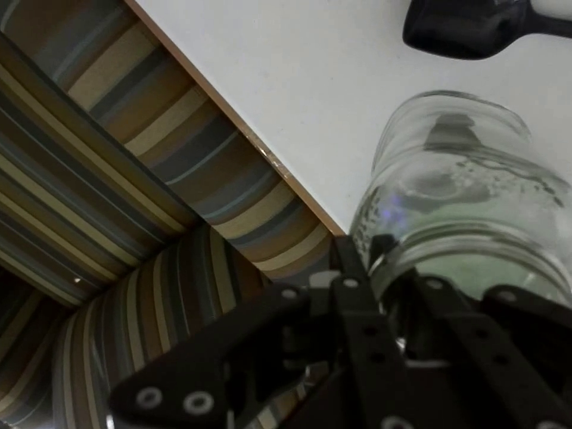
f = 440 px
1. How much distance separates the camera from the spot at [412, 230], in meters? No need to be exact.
0.17 m or so.
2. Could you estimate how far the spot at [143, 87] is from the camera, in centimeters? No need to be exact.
40 cm.
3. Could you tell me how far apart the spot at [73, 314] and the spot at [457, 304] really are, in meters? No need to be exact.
About 0.96 m apart.
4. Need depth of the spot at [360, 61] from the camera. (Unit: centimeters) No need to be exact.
Its depth is about 33 cm.
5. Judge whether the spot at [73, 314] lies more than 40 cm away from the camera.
yes
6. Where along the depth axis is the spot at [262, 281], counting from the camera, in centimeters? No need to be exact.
Estimated at 65 cm.
